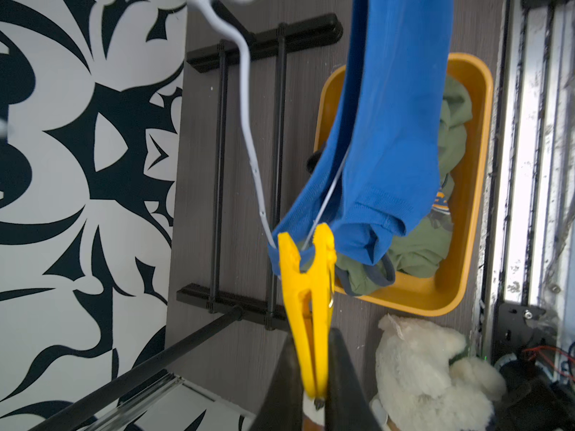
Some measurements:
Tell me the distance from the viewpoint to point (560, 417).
23.2 centimeters
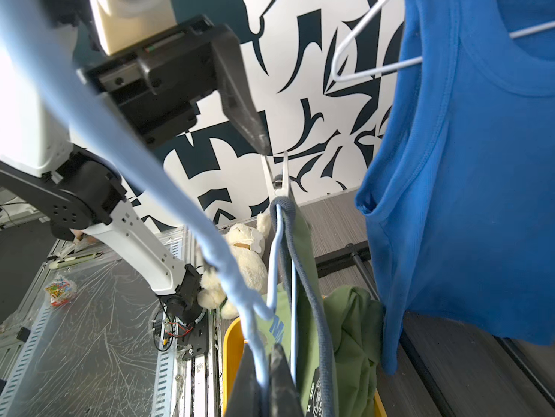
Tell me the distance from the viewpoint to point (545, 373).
43.1 centimeters
